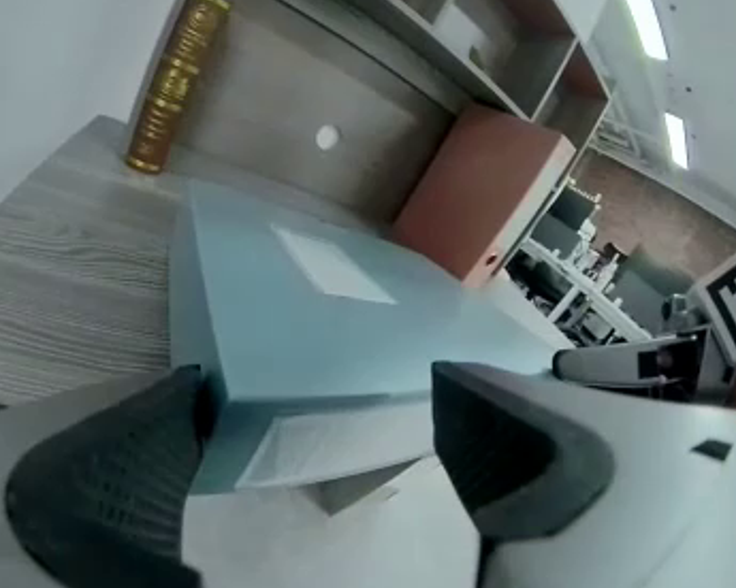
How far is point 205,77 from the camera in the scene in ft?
1.118

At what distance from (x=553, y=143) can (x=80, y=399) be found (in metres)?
0.567

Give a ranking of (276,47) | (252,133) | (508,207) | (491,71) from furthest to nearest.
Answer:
1. (491,71)
2. (508,207)
3. (252,133)
4. (276,47)

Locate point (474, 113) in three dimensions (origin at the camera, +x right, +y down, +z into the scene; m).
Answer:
(0.216, -0.333, 0.540)

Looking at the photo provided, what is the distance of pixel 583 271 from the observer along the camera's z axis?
226.2cm

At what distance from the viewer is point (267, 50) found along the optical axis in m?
0.351

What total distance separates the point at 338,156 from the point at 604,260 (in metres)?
2.481

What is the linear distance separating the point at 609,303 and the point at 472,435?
2.492 metres

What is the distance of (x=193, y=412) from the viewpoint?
0.270 ft

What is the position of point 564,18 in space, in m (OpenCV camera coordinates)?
(0.407, -0.496, 0.427)

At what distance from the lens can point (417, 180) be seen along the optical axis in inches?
25.74

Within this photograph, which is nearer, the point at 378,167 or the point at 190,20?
the point at 190,20

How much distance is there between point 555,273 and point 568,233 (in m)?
0.676

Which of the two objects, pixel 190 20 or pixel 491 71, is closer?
pixel 190 20

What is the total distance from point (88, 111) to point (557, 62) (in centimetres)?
82.0

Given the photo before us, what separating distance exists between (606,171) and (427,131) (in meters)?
5.457

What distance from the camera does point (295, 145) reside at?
1.581ft

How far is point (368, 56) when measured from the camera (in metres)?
0.420

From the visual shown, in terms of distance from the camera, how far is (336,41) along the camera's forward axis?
15.02 inches

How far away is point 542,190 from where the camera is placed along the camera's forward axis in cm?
46.8

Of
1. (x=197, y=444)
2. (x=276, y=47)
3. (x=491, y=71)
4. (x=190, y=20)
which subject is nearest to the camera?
(x=197, y=444)

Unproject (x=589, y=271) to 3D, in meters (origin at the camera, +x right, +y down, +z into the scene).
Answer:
(1.687, -0.093, 2.259)

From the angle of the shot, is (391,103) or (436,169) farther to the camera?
(436,169)
